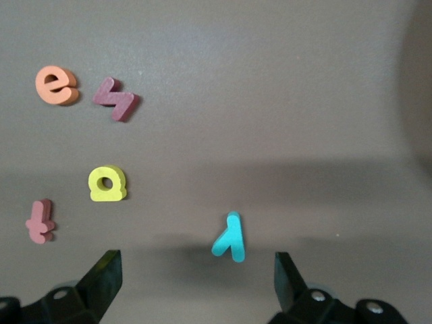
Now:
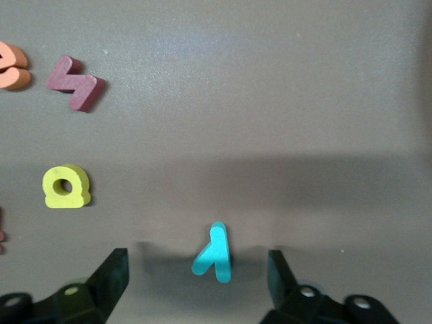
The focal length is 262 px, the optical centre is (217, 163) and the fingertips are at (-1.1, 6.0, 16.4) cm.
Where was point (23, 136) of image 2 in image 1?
[72, 142]
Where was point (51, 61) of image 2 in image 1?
[95, 81]
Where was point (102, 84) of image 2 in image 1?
[137, 99]
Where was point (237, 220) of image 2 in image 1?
[249, 210]
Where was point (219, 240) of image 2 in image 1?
[234, 226]
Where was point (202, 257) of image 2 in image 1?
[220, 241]
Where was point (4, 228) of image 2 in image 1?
[54, 219]
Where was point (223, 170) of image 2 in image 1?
[237, 168]
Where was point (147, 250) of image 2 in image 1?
[173, 237]
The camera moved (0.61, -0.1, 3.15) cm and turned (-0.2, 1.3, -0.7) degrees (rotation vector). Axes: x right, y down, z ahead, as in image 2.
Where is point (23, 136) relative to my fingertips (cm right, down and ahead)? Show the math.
Same point in image 1: (72, 142)
Lens distortion: small
Corrected for the turn = (72, 142) rotated by (0.2, -1.3, 0.7) degrees = (64, 139)
Disparity in x = 64 − 23 = 41 px
Pixels from centre = 64 − 217 = -153 px
Depth = (focal length × move right − pixels from centre × move ahead) / disparity = (262 × 0.61 − (-153) × 3.15) / 41 = (159.82 − (-481.95)) / 41 = 641.77 / 41 = 15.7 cm
Right of the camera ≈ -11.8 cm
Down from the camera ≈ -1.6 cm
Offset = (right, down, depth) − fingertips = (-11.8, -1.6, 15.7) − (-1.1, 6.0, 16.4) = (-10.7, -7.6, -0.7) cm
Between the fingers? no
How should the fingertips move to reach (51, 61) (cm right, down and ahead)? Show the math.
Same point in image 1: (95, 81)
Lens distortion: small
Corrected for the turn = (95, 81) rotated by (0.2, -1.3, 0.7) degrees = (89, 78)
Disparity in x = 89 − 51 = 38 px
Pixels from centre = 89 − 217 = -128 px
Depth = (focal length × move right − pixels from centre × move ahead) / disparity = (262 × 0.61 − (-128) × 3.15) / 38 = (159.82 − (-403.2)) / 38 = 563.02 / 38 = 14.8 cm
Right of the camera = (x − centre x) × depth / focal length = (51 − 217) × 14.8 / 262 = -9.4 cm
Down from the camera = (y − centre y) × depth / focal length = (61 − 163) × 14.8 / 262 = -5.8 cm
Offset = (right, down, depth) − fingertips = (-9.4, -5.8, 14.8) − (-1.1, 6.0, 16.4) = (-8.3, -11.8, -1.6) cm
Between the fingers? no
